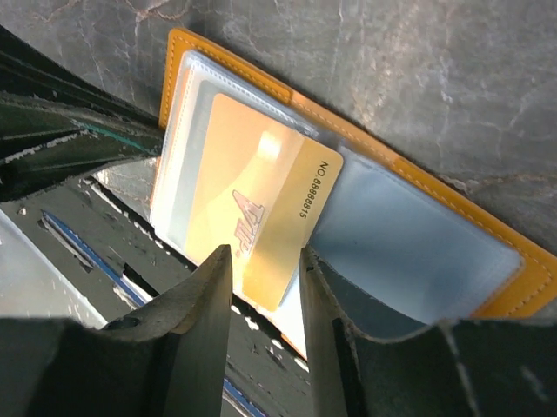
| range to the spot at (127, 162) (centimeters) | 17.7 |
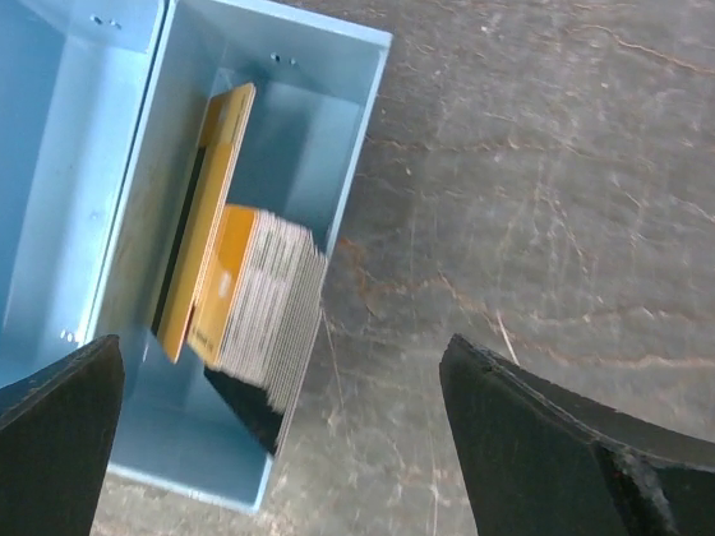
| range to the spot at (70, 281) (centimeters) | 24.7 |
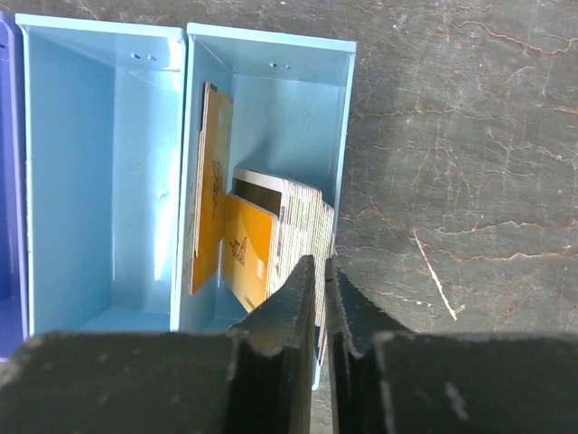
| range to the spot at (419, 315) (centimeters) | 25.7 |
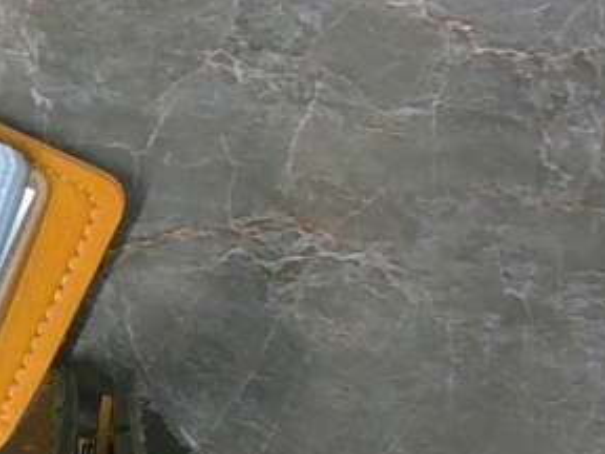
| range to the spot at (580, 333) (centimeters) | 15.8 |
